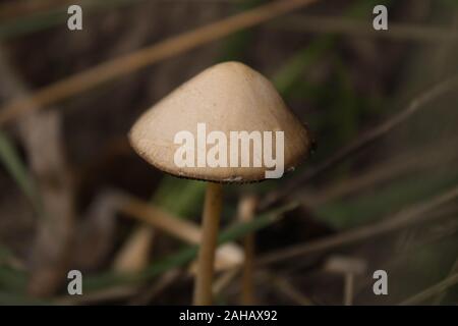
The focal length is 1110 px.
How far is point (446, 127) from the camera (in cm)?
21.4
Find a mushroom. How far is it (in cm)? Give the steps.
Position in the image: (217, 142)
Endpoints: (194, 303), (241, 64)
Span in the image = sqrt((241 - 194)**2 + (303 - 64)**2) = 244 px
Real span ~ 3.3 cm
Distance from the camera = focal length * real span / span in the image = 1110 * 3.3 / 244 = 15.0 cm
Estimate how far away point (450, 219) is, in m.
0.19
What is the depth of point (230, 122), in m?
0.15
